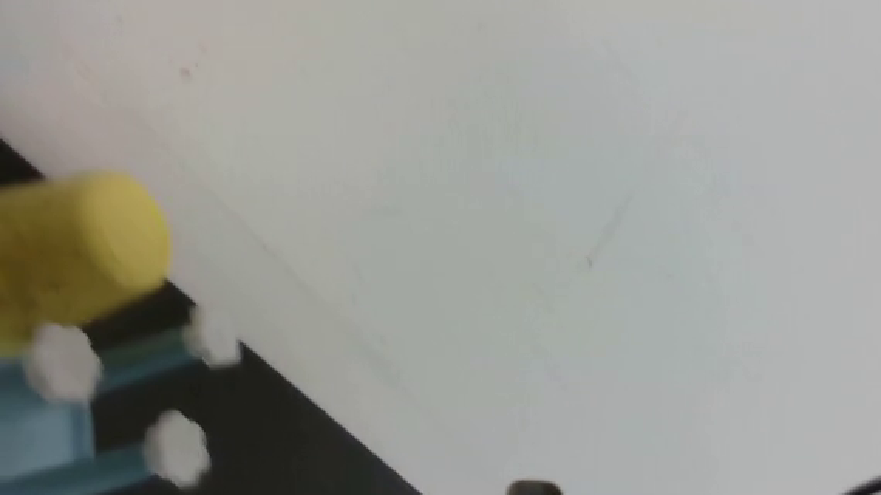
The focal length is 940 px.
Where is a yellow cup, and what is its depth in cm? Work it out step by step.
Pixel: (71, 252)
Endpoints: (85, 174), (85, 324)
Size in the image = 324 - 174 = 150 px
True size ≈ 6.8 cm
Depth = focal length · true size / size in the image = 940 · 6.8 / 150 = 42.6 cm
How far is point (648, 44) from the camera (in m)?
0.505
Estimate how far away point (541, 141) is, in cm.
55.5
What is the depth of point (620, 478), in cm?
84.8
